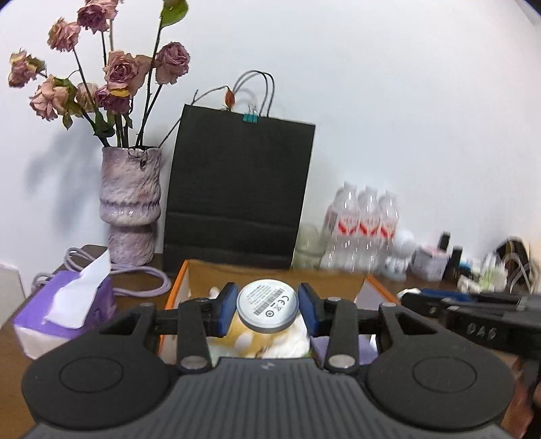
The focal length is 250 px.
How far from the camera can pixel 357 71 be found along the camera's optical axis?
1.695 ft

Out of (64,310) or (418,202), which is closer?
(64,310)

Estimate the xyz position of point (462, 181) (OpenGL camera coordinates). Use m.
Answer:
(0.656, 0.153, -0.660)

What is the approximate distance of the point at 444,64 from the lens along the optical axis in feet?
1.742

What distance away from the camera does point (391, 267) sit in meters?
0.641

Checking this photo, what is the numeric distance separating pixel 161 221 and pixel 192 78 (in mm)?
332

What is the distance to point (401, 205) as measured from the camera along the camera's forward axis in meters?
0.644

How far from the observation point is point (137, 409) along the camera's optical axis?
0.124 feet

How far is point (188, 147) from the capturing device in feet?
1.372

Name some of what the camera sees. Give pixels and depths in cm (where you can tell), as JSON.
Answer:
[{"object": "black paper bag", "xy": [237, 192], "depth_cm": 45.6}, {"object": "purple cable", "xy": [145, 293]}, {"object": "round white puck", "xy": [268, 308], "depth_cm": 13.4}, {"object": "purple tissue box", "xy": [68, 311], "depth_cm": 19.2}, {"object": "open cardboard box", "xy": [200, 274], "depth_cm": 39.6}]

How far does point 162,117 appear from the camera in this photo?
48.5cm

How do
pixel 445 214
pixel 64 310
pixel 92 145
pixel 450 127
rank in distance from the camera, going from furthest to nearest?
1. pixel 445 214
2. pixel 450 127
3. pixel 92 145
4. pixel 64 310

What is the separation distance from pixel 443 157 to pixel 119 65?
83.5 centimetres

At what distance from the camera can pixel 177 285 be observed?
12.24 inches

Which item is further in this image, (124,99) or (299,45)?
(299,45)

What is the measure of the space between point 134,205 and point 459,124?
3.066 feet

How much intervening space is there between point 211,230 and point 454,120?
2.599ft

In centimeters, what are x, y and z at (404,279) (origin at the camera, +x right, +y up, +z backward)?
(38.0, -14.8, -62.6)
